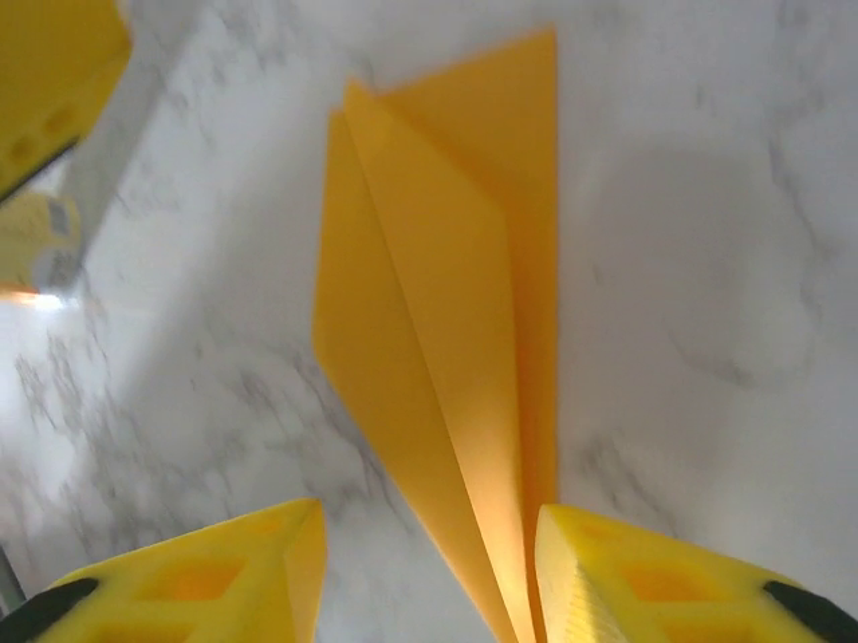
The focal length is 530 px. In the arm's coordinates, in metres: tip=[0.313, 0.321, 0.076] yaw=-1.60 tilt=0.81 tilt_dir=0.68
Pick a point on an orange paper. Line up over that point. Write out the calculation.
Orange paper: pixel (436, 320)
Going straight down, the gripper lands at: (561, 486)
Gap right in the picture ≈ -0.040 m
Gap up in the picture ≈ 0.050 m
Picture right, in the arm's axes = (cos(yaw), sin(yaw)) = (cos(-1.60), sin(-1.60)) = (-0.029, -1.000)
Picture up, in the arm's axes = (-sin(yaw), cos(yaw)) = (1.000, -0.029)
Move = gap right * picture right + gap up * picture up = -0.040 * (-0.029, -1.000) + 0.050 * (1.000, -0.029) = (0.051, 0.039) m
Target = tip + move = (0.313, 0.321) + (0.051, 0.039) = (0.364, 0.360) m
Distance to move = sqrt(0.051^2 + 0.039^2) = 0.064 m
Already lined up (within 0.02 m)? 0.064 >= 0.02, so no
